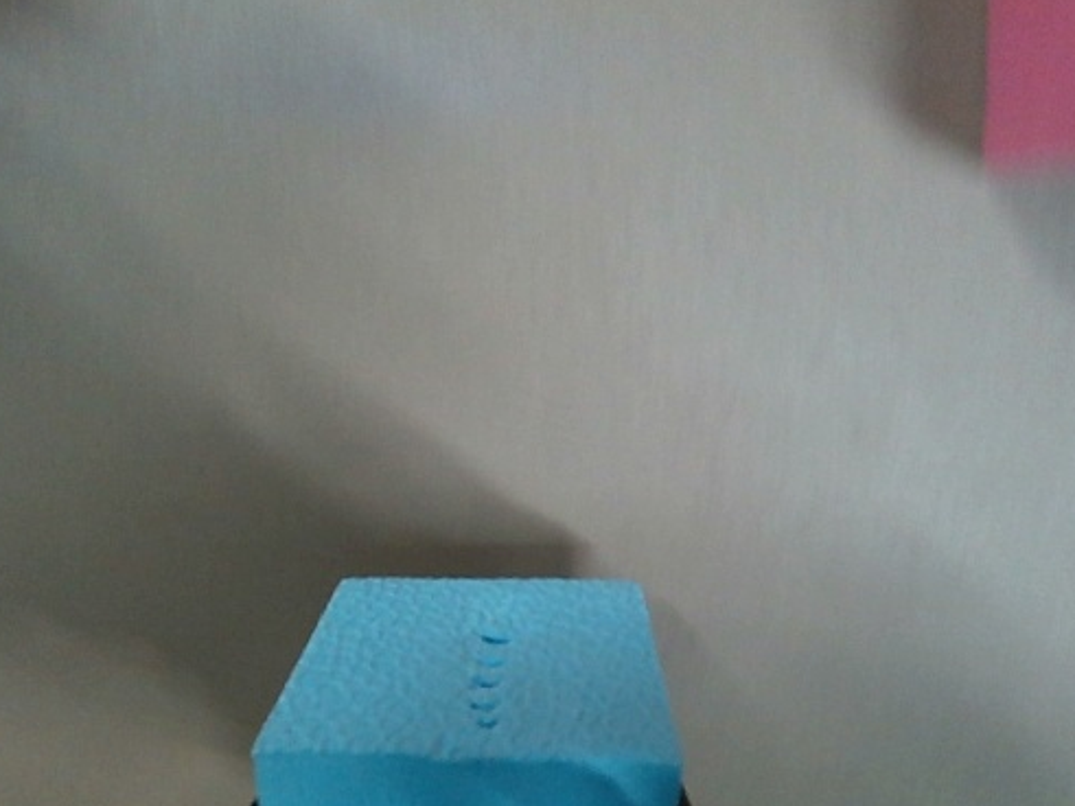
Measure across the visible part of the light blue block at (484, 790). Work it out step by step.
Real size ~ 5.6 cm
Opposite edges: (257, 790), (679, 790)
Size in pixels = 679 - 257 = 422 px
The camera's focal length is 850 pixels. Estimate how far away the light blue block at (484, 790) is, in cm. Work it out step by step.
Distance from the camera = focal length * real size / size in pixels = 850 * 5.6 / 422 = 11.3 cm
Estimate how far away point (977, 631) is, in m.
0.194
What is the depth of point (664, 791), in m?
0.113
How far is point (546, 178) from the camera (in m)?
0.165
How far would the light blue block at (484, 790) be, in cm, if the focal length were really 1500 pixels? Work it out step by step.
Distance from the camera = focal length * real size / size in pixels = 1500 * 5.6 / 422 = 19.9 cm
